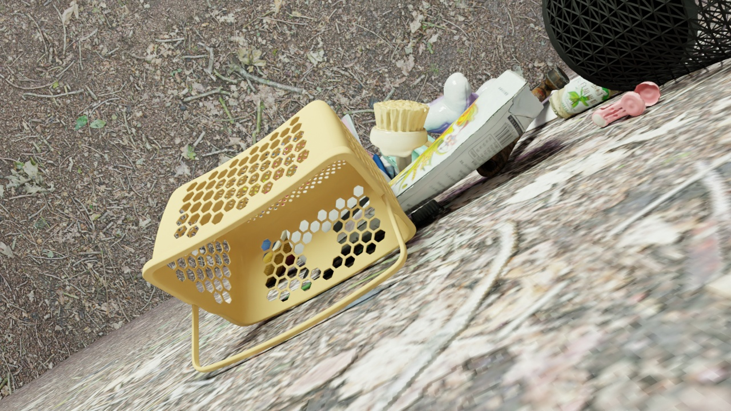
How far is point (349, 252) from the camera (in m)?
0.50
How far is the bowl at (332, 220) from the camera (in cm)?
59.2
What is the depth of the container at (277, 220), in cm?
41.5
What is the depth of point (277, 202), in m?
0.65
